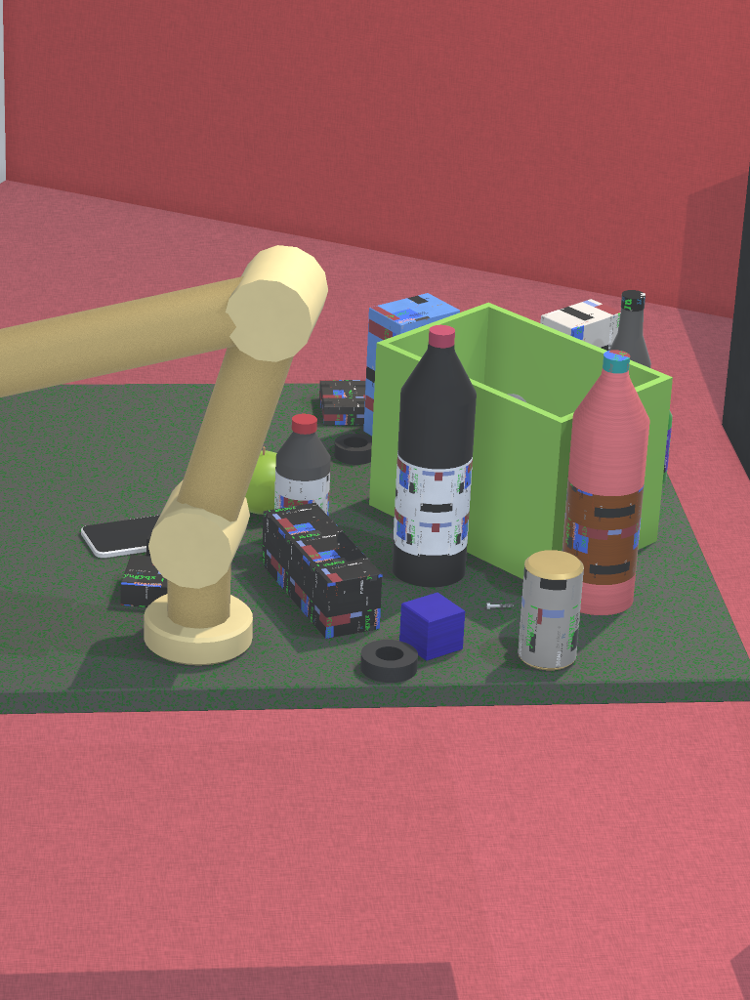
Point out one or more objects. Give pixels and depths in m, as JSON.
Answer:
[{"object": "can", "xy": [550, 609], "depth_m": 3.119}]

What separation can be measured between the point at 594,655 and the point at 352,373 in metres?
2.965

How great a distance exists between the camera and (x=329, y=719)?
4803 millimetres

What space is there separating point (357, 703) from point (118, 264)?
363.1 centimetres

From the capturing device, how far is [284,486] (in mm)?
3351

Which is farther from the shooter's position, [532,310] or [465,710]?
[532,310]

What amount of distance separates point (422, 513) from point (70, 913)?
1.266 meters

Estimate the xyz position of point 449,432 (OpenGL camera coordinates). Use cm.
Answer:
(8.6, 7.8, -323.5)

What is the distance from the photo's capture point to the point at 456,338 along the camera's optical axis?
3504 millimetres

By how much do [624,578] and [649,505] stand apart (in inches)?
6.97

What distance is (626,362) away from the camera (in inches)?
124.84

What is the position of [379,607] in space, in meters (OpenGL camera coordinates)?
(0.005, -0.123, -3.213)

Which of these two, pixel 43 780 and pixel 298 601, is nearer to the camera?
pixel 298 601

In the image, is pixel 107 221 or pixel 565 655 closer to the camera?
pixel 565 655

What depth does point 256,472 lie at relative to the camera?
343.1 cm

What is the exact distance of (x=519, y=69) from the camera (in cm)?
643.1

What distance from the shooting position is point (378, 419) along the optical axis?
11.323 ft

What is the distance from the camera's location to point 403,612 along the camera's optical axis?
10.428 feet
